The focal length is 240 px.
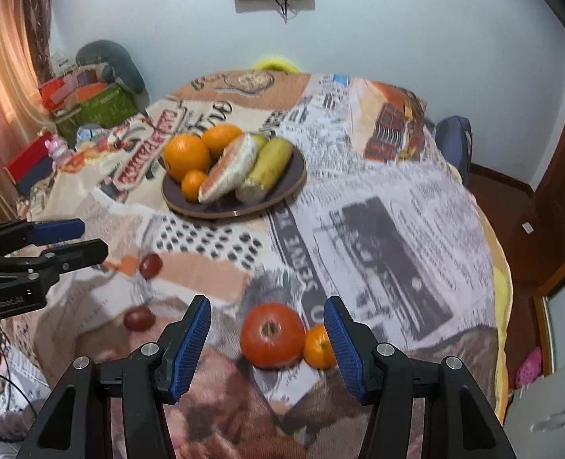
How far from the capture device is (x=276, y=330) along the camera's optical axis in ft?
0.502

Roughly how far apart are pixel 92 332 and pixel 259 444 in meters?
0.174

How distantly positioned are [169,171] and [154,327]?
20.5 cm

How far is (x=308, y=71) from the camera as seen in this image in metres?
1.156

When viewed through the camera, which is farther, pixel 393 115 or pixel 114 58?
pixel 114 58

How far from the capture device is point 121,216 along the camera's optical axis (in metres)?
0.284

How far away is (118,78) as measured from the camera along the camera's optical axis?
3.601 feet

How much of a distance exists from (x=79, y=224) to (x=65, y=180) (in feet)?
1.005

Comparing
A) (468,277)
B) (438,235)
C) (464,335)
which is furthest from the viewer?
(438,235)

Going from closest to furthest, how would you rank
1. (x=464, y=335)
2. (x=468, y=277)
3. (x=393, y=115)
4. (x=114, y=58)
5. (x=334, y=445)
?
(x=334, y=445)
(x=464, y=335)
(x=468, y=277)
(x=393, y=115)
(x=114, y=58)

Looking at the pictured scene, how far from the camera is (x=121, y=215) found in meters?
0.286

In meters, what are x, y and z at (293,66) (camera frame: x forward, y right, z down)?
(1.145, 0.074, -0.903)

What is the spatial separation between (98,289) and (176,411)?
0.502ft

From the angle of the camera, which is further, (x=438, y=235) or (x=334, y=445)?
(x=438, y=235)

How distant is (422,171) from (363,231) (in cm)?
17.5

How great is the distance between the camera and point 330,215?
279 millimetres

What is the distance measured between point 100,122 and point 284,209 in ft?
4.962

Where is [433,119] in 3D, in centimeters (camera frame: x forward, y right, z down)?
(118.8, 93.7, -67.8)

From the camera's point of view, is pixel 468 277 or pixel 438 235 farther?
pixel 438 235

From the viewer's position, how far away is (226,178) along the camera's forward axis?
9.87 inches

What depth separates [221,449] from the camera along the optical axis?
0.109 metres

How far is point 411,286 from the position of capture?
0.214 m

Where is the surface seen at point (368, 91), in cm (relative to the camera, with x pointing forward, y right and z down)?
(48.8, 20.7, -32.6)
